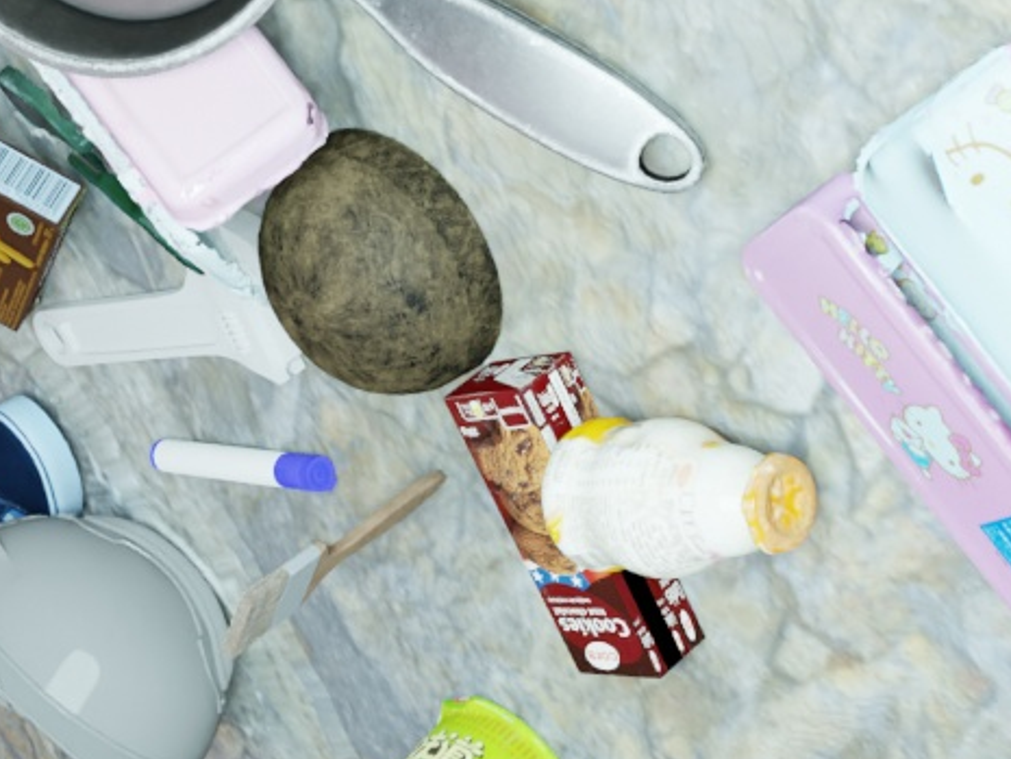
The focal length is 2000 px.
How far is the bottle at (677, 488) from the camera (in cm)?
76.8
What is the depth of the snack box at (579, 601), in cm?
85.0
